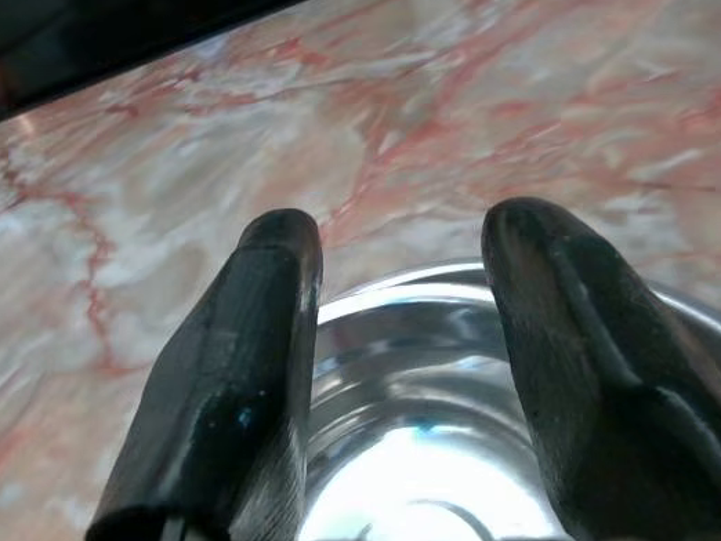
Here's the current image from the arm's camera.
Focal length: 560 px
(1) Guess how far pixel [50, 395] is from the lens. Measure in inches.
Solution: 11.5 in
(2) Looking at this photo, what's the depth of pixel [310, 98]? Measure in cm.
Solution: 49.4 cm
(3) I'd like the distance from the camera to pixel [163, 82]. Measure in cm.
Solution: 69.4 cm
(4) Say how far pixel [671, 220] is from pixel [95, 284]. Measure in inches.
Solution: 13.3 in
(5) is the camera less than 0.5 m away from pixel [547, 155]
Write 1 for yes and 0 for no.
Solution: 1
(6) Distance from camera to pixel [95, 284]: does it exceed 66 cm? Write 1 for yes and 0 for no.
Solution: 0
